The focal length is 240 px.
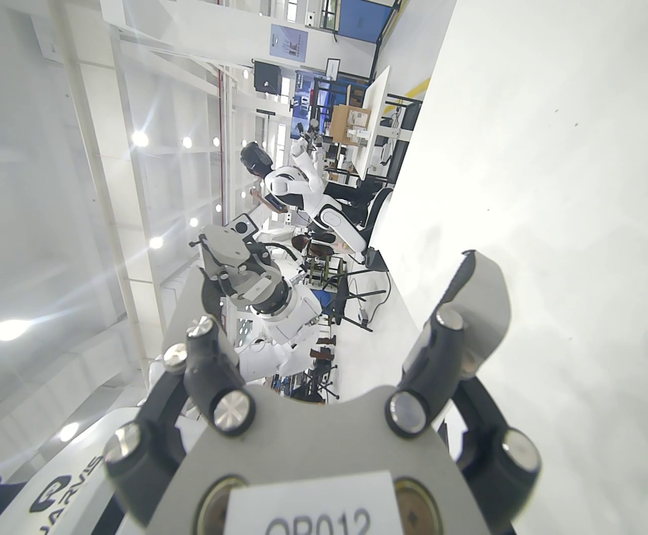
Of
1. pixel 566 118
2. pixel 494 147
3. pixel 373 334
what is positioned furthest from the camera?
pixel 373 334

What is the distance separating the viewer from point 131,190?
3361 mm

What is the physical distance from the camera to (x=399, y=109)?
2.56 metres

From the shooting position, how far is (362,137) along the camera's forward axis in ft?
5.11

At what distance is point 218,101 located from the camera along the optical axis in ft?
16.62

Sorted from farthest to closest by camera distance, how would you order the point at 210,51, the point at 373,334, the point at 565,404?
the point at 210,51 → the point at 373,334 → the point at 565,404

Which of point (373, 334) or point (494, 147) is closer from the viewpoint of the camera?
point (494, 147)

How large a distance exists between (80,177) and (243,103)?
372.5 centimetres

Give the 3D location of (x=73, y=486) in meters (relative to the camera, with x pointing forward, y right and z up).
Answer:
(0.271, -0.315, -0.284)

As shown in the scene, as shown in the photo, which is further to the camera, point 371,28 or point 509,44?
point 371,28

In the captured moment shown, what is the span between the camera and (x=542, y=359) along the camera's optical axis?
6.63 inches

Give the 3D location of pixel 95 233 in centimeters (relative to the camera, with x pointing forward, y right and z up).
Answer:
(331.2, -343.4, 33.9)

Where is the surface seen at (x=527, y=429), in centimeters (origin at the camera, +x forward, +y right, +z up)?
(16.8, 14.9, -12.9)

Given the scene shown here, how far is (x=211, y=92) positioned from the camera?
4741mm

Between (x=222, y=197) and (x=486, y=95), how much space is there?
20.200 feet

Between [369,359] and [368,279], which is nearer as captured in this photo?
[369,359]

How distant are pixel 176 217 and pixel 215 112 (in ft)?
8.43

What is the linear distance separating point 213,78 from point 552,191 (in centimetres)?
678.1

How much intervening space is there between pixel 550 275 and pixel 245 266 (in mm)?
270

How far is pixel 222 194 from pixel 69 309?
139.09 inches

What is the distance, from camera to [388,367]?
2.17 meters

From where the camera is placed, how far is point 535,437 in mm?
163

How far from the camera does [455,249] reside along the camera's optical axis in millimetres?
293
